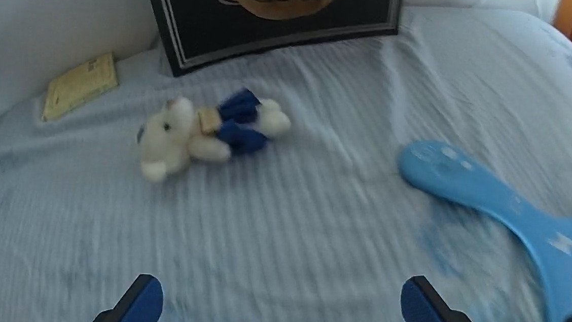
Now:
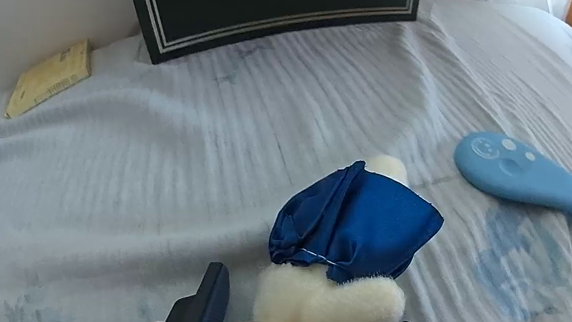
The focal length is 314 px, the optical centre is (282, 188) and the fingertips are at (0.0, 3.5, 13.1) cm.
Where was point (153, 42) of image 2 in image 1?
[174, 59]
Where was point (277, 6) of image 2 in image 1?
[276, 28]
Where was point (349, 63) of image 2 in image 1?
[334, 75]
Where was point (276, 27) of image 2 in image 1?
[276, 45]
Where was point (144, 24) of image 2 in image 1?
[166, 45]
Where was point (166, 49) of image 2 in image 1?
[185, 65]
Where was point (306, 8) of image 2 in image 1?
[300, 29]
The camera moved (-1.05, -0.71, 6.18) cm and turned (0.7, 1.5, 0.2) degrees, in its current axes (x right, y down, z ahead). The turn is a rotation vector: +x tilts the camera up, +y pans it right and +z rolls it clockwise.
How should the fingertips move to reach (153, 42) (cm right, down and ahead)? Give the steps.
Same point in image 1: (174, 59)
Lens distortion: too large to triangulate
Depth by eye ~ 22.7 cm
Right of the camera ~ -10.8 cm
Down from the camera ~ -12.3 cm
From the fingertips = (right, down, depth) - fingertips = (-10.8, -12.3, 22.7) - (0.0, 3.5, 13.1) = (-10.8, -15.8, 9.6) cm
Between the fingers? no
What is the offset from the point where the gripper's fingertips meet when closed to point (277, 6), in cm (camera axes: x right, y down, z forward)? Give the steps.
Same point in image 1: (276, 28)
Lens distortion: too large to triangulate
Depth by eye ~ 23.3 cm
Right of the camera ~ -0.4 cm
Down from the camera ~ -15.4 cm
From the fingertips = (right, down, depth) - fingertips = (-0.4, -15.4, 23.3) - (0.0, 3.5, 13.1) = (-0.4, -18.9, 10.2) cm
Between the fingers? no
